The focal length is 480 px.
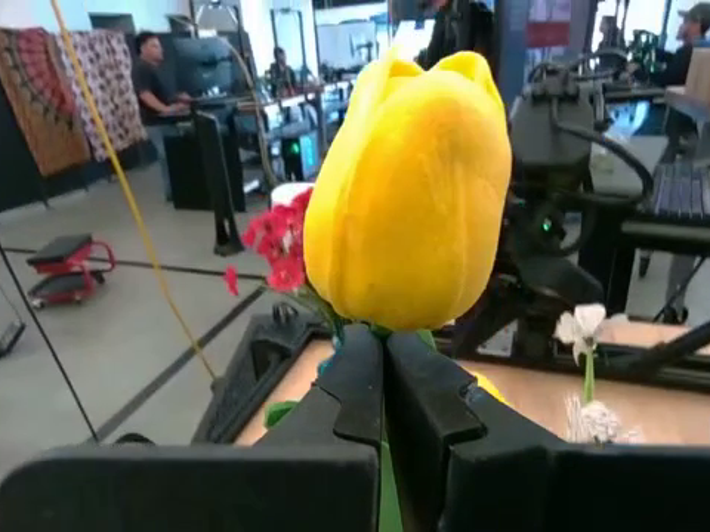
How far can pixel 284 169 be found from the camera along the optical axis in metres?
5.255

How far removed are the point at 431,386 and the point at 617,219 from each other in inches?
45.35

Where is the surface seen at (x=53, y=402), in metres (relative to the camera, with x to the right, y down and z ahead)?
(-1.387, 0.631, 2.133)

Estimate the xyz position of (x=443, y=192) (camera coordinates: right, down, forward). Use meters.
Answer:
(0.016, -0.014, 0.090)

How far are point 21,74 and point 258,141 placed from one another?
8.823 feet

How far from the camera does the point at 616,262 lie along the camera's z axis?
3.657 ft

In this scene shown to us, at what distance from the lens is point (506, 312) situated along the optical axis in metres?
0.445

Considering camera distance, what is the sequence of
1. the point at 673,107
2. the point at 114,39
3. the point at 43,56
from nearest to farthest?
the point at 673,107 → the point at 43,56 → the point at 114,39

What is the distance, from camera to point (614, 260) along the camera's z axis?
1.105m

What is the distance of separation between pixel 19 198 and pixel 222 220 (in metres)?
3.105

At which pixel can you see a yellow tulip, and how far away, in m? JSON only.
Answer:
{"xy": [407, 192], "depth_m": 0.089}

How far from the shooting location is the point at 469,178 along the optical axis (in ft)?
0.304

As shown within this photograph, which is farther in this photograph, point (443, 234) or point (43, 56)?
point (43, 56)

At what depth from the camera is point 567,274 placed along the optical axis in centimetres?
37.1

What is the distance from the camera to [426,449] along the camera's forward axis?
7.2 centimetres

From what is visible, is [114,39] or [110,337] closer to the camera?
[110,337]

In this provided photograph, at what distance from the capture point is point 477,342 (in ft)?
1.475

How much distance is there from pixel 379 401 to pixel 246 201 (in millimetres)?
4717
